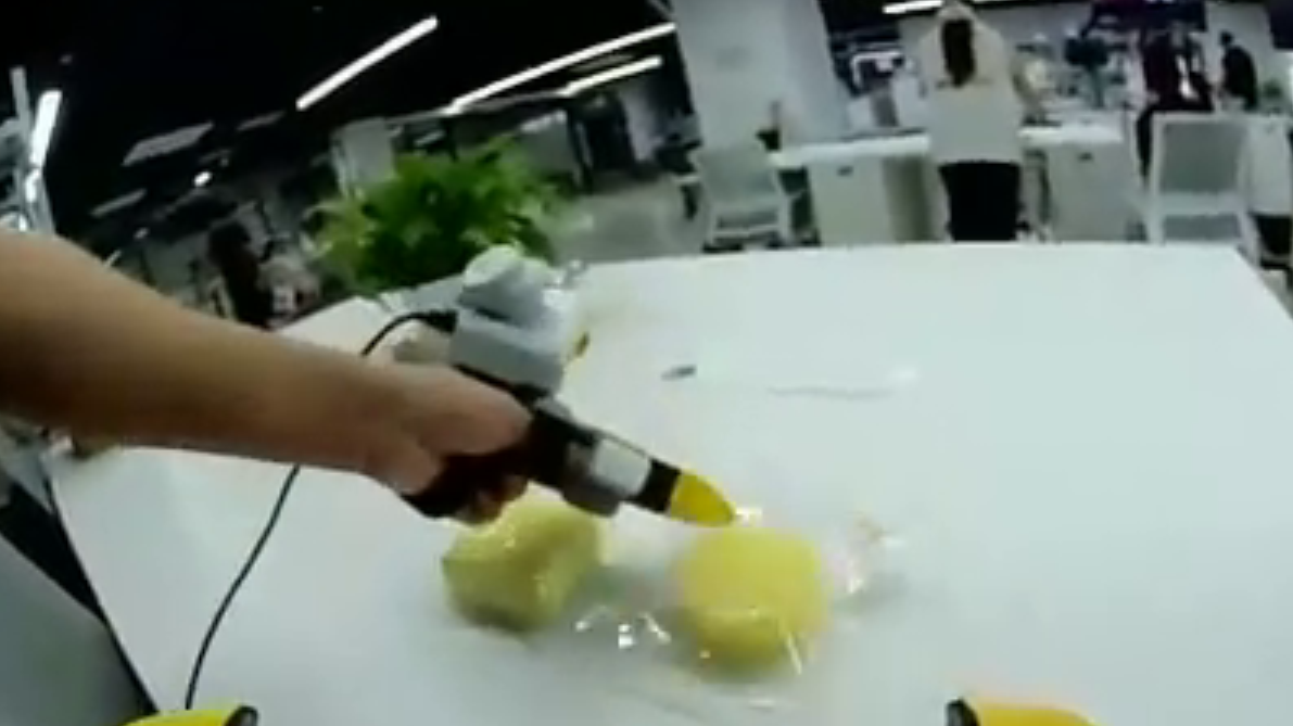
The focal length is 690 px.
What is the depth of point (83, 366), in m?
0.259
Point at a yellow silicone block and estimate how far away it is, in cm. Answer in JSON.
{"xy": [757, 594], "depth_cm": 32.6}
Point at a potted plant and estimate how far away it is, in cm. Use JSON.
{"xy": [408, 229], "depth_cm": 94.5}
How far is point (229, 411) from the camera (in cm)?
30.0
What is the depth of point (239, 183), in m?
4.640
